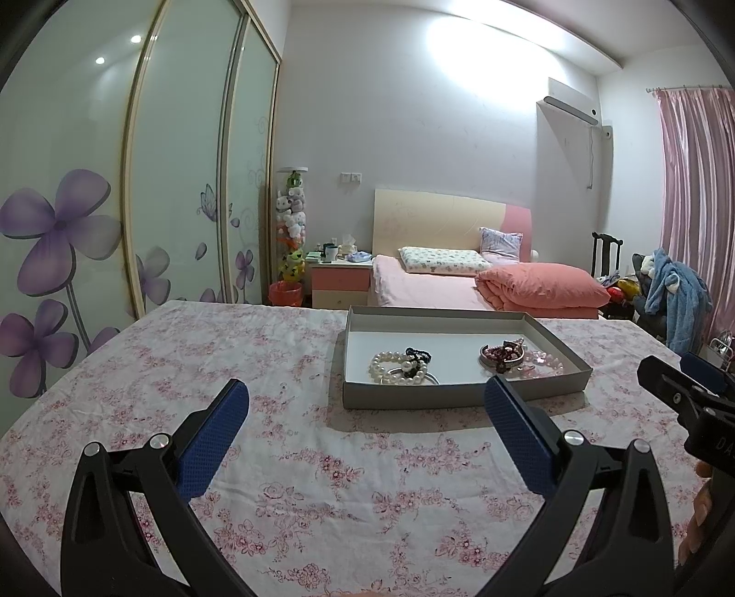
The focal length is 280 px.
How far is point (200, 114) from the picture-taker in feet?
3.22

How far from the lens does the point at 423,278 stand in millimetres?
1819

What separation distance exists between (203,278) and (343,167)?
1.45 metres

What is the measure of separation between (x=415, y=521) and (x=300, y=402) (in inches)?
6.69

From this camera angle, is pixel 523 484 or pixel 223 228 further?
pixel 223 228

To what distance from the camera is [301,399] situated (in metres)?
0.28

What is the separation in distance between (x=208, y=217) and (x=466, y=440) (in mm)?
1513

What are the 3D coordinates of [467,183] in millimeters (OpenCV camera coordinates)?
(882, -1001, 2217)

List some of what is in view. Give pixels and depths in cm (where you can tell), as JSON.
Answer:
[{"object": "floral tablecloth", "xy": [230, 349], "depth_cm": 36.4}, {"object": "dark red bead bracelet", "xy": [501, 355]}, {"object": "pink bed", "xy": [483, 285], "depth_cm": 161.1}, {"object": "sliding wardrobe", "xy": [138, 207], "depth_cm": 72.2}, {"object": "white pearl bracelet", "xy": [391, 368]}, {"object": "nightstand", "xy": [340, 283], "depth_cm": 210.7}]

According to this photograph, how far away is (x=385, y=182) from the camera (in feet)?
7.23

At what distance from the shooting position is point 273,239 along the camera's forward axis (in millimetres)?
2218

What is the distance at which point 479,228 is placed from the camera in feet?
7.42

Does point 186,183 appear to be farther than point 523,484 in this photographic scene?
Yes

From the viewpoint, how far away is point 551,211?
229.9 centimetres

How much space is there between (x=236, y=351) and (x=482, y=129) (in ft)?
8.61

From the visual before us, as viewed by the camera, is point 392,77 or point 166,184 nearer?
point 166,184

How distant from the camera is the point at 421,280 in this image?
1773mm

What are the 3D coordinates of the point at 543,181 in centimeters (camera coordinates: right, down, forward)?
(173.2, -114.8, 220.6)
